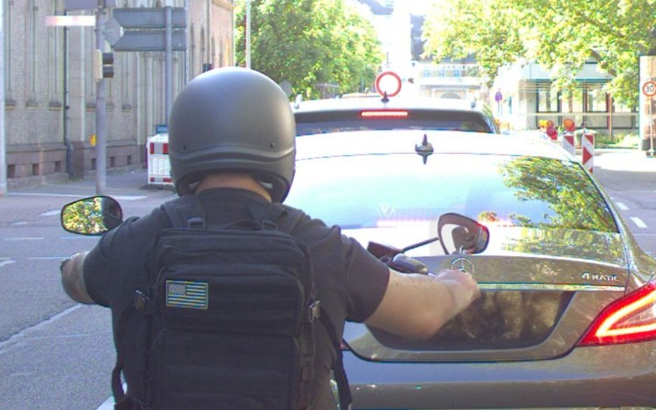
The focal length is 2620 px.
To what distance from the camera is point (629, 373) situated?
30.2ft

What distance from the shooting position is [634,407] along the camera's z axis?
9166 millimetres

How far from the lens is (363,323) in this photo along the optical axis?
16.9ft

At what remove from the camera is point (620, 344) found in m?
9.32

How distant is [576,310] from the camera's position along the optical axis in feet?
30.2

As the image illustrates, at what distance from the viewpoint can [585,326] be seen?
920 cm

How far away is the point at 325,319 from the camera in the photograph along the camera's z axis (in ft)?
16.4
